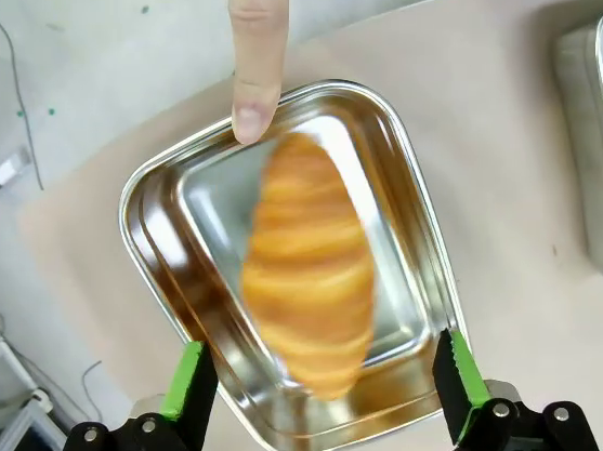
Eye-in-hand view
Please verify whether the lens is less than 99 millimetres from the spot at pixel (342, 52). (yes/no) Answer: no
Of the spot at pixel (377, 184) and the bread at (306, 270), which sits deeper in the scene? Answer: The spot at pixel (377, 184).
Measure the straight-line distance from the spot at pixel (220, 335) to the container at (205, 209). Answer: Roughly 70 millimetres.
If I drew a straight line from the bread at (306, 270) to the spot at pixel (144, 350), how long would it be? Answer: That's roughly 143 millimetres.
